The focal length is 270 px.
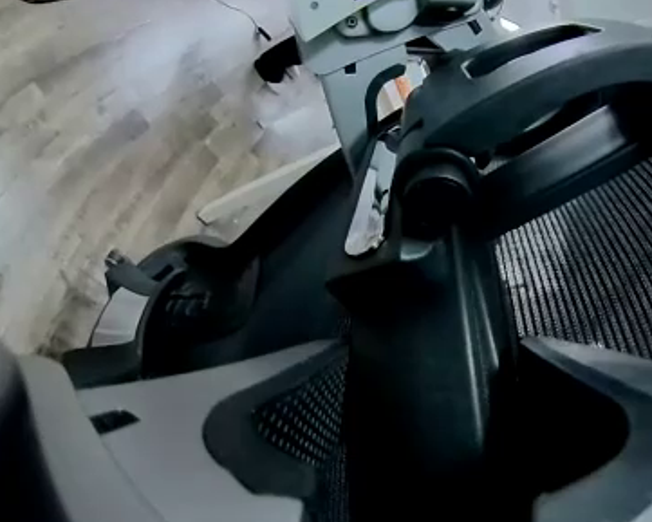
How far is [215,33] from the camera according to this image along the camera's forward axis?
153.9 cm

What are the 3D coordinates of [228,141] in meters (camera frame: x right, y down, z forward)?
(-0.638, -0.700, 1.650)

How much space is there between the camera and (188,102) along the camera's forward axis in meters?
1.429

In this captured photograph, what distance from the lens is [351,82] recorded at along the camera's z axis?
13.4cm

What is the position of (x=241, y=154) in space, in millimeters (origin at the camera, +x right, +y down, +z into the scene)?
(-571, -650, 1728)

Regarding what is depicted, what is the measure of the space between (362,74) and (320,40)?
1.17 inches

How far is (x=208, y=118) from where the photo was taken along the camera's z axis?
1.540m

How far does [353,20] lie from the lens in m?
0.104

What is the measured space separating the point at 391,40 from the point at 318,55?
0.132 ft

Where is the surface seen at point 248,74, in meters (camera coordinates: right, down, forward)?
(-0.658, -1.301, 1.791)

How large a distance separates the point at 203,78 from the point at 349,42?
6.116 feet

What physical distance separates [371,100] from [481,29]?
8.2 cm

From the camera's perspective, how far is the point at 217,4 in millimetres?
1522

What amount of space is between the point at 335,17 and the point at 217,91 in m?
1.912

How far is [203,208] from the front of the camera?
4.749ft

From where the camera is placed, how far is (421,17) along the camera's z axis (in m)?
0.101

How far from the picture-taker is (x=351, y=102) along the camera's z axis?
144 millimetres
